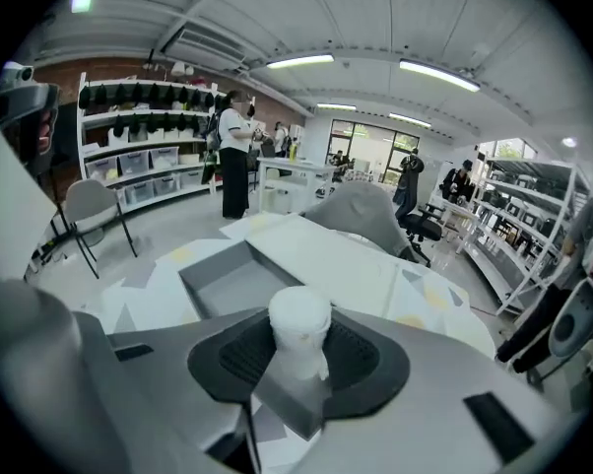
Tell me if the box at x=230, y=284 is nearer to the camera than 0.3 m. True or false?

true

distance from the point at x=265, y=181 to the point at x=420, y=121 in m? Leave out the unit.

4.67

